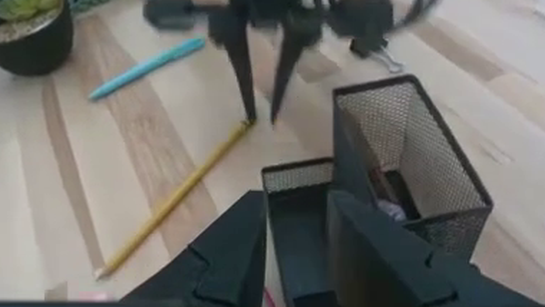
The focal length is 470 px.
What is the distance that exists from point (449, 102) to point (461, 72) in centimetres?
4.5

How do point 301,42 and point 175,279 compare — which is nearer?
point 175,279

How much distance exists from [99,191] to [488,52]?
15.03 inches

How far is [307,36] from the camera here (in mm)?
342

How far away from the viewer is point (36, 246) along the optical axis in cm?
34.7

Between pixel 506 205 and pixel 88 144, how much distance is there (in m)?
0.344

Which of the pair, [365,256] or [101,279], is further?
[101,279]

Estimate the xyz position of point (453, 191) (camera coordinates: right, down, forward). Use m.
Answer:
(0.101, 0.021, 0.265)

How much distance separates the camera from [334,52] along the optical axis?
1.553 feet

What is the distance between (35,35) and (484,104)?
1.388 ft

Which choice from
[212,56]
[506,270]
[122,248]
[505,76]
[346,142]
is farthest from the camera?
[212,56]

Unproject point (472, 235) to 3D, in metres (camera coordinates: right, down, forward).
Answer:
(0.100, 0.041, 0.239)

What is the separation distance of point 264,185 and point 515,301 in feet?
0.993

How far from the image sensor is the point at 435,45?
1.535 ft

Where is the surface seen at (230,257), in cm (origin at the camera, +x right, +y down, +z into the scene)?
(-0.7, 1.6, 7.3)

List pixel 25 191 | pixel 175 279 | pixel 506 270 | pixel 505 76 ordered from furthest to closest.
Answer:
pixel 505 76
pixel 25 191
pixel 506 270
pixel 175 279

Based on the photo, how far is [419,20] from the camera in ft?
1.622

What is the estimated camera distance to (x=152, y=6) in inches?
13.28

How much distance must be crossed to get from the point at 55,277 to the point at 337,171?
213mm

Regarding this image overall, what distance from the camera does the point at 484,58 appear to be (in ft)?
1.478

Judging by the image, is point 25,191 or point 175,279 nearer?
point 175,279

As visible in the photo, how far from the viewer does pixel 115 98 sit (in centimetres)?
45.1

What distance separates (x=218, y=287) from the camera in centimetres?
6.3
